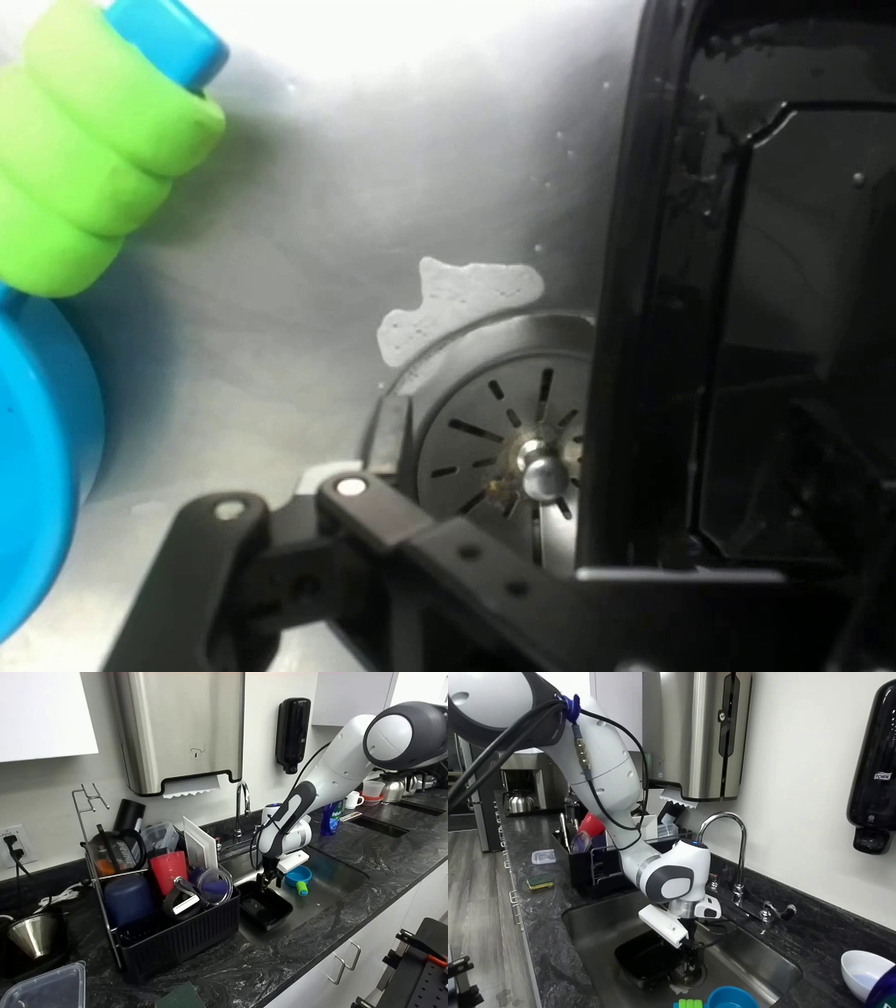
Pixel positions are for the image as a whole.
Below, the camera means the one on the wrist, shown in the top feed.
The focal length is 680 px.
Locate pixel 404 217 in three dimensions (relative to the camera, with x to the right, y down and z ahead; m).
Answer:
(-0.011, -0.031, 0.181)

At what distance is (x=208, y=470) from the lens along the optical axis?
0.200m

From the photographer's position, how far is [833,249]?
181 mm

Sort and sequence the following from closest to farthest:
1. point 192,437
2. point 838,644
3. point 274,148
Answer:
point 838,644
point 274,148
point 192,437

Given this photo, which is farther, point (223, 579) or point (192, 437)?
point (192, 437)

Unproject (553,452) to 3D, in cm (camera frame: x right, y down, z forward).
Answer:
(3.1, 3.5, 20.2)

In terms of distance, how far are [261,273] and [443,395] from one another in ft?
0.195

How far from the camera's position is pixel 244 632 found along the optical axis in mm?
92

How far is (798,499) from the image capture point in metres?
0.152

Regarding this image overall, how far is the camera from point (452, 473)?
20.2 cm

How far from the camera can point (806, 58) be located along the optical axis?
0.166m

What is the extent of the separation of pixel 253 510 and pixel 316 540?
0.039ft

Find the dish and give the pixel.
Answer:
(850, 234)

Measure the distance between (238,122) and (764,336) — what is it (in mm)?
151

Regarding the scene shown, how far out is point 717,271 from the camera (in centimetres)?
18.3

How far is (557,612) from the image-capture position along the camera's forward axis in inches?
3.07

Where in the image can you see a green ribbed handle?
(65, 152)

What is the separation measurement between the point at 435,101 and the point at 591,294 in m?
0.065

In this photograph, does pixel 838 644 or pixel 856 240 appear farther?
pixel 856 240
